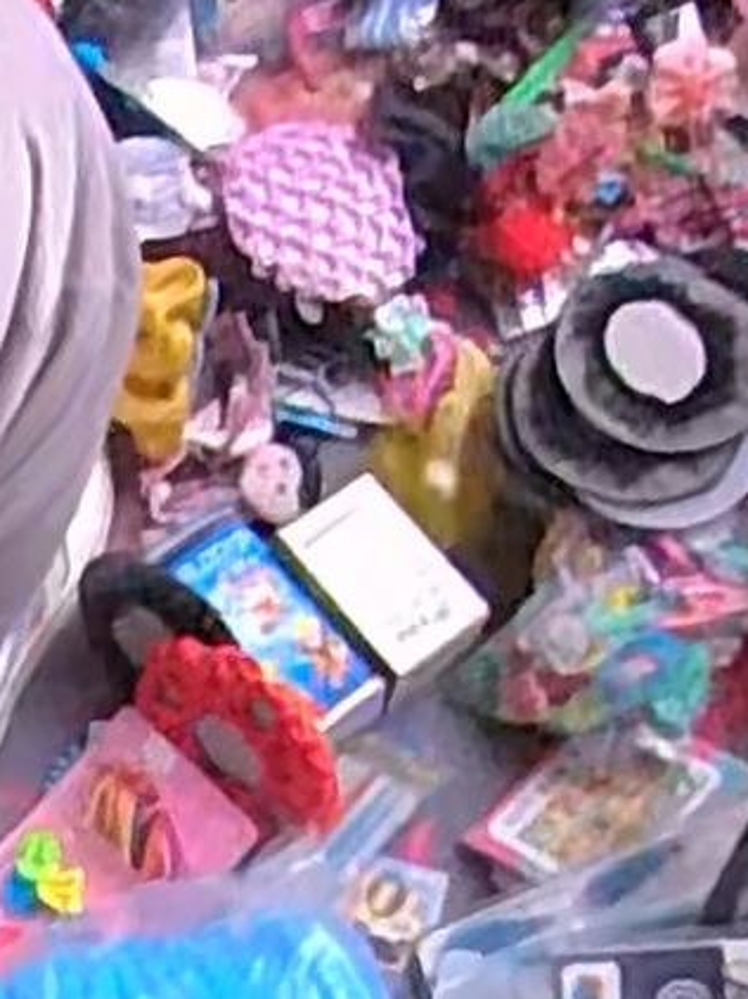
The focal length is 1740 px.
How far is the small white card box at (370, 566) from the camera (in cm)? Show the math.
Edges: (318, 503), (453, 656)
Real size ≈ 8.5 cm
Apparent size = √((453 - 318)² + (656 - 503)²) = 204 px
Depth = focal length · real size / apparent size = 1740 · 8.5 / 204 = 72.5 cm
